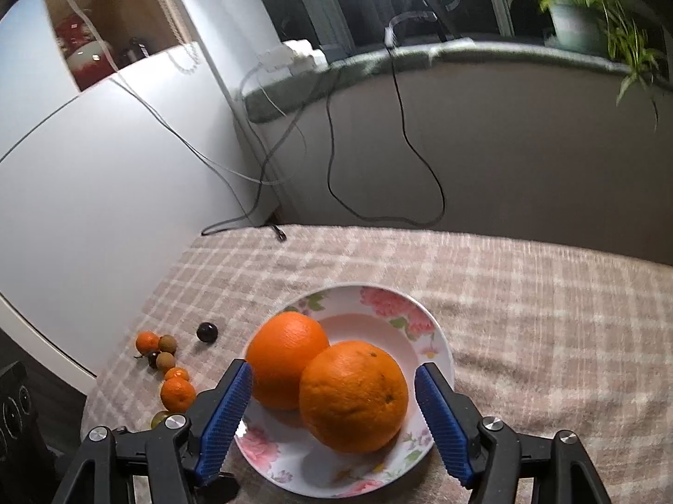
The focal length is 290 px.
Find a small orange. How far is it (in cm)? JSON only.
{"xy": [289, 339], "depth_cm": 19.6}
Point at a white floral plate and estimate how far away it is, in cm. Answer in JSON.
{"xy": [384, 318], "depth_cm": 23.4}
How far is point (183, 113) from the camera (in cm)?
45.1
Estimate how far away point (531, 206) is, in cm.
45.0
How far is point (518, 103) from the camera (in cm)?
31.5
